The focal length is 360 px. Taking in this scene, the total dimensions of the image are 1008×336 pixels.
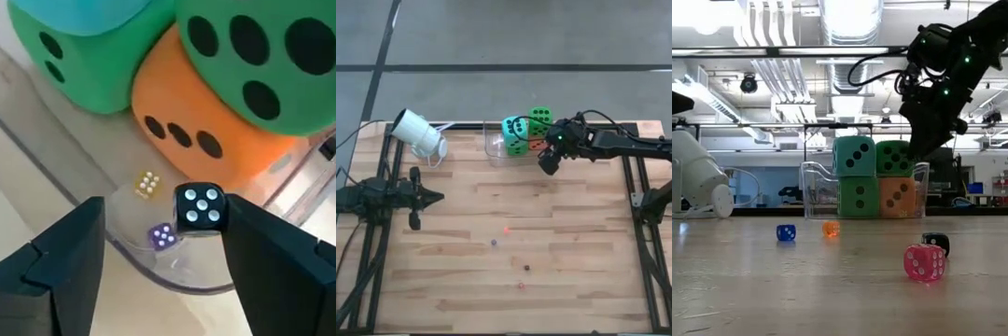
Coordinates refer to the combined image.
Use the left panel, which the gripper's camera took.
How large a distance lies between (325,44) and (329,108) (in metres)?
0.021

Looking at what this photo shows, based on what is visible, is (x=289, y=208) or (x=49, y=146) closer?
(x=49, y=146)

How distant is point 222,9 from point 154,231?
13.8 centimetres

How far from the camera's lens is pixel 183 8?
5.41 inches

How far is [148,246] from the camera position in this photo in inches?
8.66

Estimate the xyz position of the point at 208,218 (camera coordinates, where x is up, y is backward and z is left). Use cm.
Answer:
(-1.4, -10.6, -1.1)

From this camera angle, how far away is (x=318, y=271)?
2.68 inches

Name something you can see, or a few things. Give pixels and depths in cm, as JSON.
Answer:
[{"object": "tiny black die", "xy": [202, 206], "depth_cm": 10.7}, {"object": "tiny yellow die", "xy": [146, 185], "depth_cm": 23.0}, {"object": "orange die", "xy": [199, 133], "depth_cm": 17.8}]

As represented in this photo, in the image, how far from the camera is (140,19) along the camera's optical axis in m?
0.163

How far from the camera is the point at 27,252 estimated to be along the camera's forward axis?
0.229ft

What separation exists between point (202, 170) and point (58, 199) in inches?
3.49

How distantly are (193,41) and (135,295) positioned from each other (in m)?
0.144

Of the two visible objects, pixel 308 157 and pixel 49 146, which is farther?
pixel 308 157

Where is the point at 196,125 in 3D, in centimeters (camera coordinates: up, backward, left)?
(2.0, -17.4, -1.3)

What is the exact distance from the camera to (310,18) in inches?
3.97

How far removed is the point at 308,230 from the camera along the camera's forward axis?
0.245 meters

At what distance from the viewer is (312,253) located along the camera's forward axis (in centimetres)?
7.4

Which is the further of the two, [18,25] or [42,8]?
[18,25]
